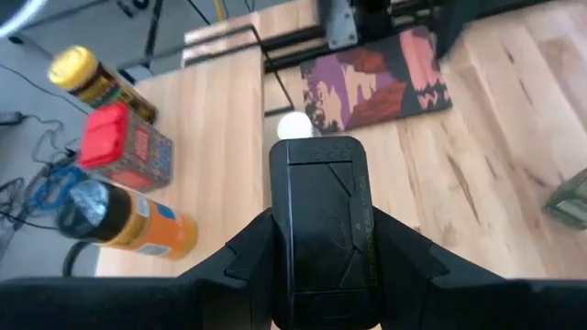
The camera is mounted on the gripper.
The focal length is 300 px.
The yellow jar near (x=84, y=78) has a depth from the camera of 12 in.
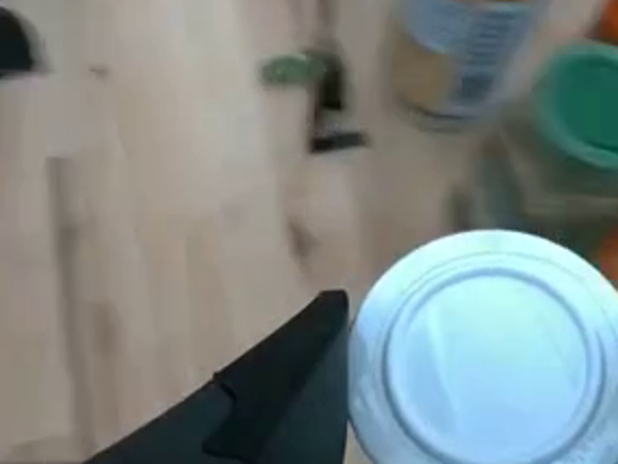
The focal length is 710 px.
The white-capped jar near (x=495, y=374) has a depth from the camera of 4 in.
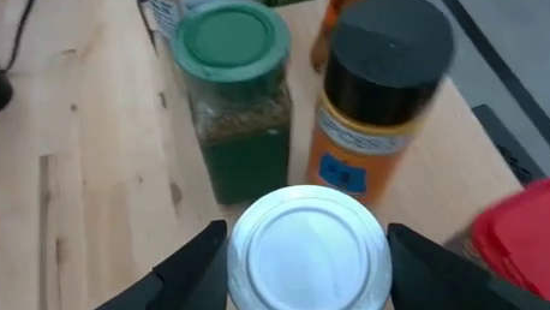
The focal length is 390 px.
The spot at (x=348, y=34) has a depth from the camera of 5 in.
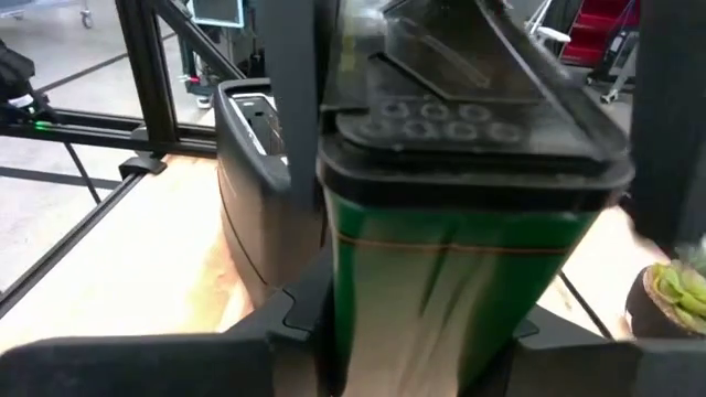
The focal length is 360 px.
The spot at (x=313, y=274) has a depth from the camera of 3 in.
